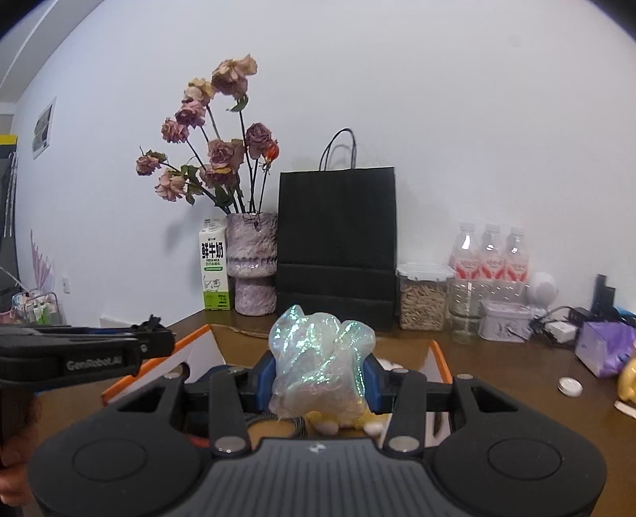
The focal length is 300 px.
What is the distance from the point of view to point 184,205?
831 mm

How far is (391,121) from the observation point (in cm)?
60.4

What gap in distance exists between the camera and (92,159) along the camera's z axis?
938 mm

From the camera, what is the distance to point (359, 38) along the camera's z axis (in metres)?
0.561

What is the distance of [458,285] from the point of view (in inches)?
21.99

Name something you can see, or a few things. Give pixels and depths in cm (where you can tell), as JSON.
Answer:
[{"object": "box", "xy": [199, 334], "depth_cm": 40.4}, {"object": "iridescent plastic bag", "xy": [320, 358], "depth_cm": 12.8}, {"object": "purple pouch", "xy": [604, 348]}, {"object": "plush toy", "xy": [330, 422]}, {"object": "small white cap", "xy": [571, 386]}]

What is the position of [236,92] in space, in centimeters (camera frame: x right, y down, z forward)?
(-14.7, -34.8, 43.0)

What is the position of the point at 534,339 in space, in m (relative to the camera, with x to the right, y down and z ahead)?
(0.454, 0.110, 0.495)

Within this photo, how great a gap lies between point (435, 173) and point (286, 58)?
0.510 meters

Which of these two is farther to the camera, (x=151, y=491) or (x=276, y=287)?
(x=276, y=287)

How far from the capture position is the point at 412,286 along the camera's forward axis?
0.573 metres

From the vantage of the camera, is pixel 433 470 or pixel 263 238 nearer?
pixel 433 470

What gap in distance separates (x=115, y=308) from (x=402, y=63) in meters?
1.355

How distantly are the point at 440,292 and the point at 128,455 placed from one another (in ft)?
1.932

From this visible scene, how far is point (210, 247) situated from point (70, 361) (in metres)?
0.657

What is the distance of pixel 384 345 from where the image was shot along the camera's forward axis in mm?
381

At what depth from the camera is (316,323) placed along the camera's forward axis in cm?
13.9

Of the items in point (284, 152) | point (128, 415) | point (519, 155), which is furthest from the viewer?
point (284, 152)
